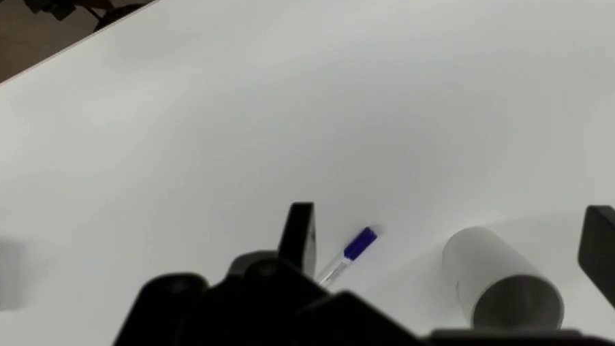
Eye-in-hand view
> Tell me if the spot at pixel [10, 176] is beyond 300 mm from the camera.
Yep.
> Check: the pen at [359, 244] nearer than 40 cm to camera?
Nope.
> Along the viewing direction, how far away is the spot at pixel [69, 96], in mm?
506 mm.
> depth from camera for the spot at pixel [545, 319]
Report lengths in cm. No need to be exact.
43 cm.
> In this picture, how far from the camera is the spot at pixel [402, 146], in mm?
514 mm.
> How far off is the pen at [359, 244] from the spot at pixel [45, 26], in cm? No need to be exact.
113 cm.
